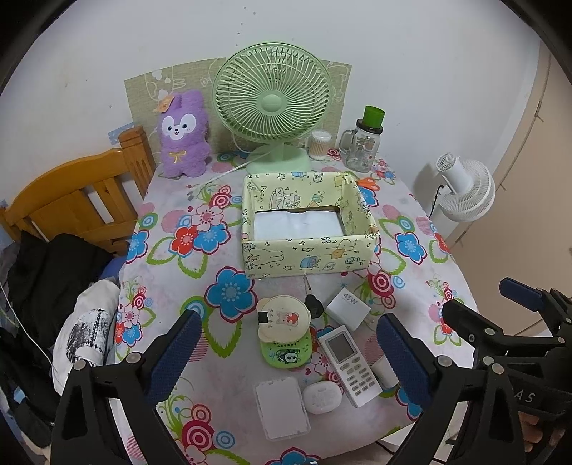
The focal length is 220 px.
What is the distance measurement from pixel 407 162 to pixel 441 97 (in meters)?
0.325

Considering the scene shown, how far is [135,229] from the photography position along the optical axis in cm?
39.8

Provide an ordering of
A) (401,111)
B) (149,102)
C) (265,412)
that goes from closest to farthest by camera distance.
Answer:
(265,412), (149,102), (401,111)

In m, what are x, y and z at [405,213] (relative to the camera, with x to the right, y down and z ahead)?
(0.294, -0.092, 0.488)

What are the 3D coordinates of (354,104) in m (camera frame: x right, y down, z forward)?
(0.197, -0.432, 0.528)

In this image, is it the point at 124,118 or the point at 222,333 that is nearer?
the point at 222,333

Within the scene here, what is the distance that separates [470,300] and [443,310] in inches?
14.69

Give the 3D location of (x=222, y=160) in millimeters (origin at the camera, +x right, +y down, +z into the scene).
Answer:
(-182, -248, 556)

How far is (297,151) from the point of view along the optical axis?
1.841ft

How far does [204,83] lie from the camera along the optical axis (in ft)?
1.313

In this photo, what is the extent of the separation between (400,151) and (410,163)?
0.097 metres

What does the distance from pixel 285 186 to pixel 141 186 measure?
465 mm

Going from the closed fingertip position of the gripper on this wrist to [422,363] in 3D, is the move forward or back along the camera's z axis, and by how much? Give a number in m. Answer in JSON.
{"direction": "back", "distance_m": 0.065}

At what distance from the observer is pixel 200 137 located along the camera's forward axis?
17.79 inches

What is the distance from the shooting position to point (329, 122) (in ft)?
1.868

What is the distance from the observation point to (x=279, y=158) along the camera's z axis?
523 millimetres

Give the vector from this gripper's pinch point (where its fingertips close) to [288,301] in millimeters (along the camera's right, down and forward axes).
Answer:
(1, 42, 190)

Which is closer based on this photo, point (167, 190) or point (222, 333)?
point (222, 333)

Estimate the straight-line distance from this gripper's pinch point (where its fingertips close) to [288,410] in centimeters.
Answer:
18.5

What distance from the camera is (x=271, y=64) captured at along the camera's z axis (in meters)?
0.256

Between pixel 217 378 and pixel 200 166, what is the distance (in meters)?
0.474

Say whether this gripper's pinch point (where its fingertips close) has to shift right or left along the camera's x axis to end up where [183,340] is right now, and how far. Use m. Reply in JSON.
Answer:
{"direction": "left", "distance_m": 0.050}

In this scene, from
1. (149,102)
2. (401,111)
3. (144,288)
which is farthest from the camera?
(401,111)

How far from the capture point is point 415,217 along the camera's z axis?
1.582 feet

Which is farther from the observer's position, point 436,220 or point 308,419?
point 436,220

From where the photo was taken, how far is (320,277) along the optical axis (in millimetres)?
368

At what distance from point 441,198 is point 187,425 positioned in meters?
1.015
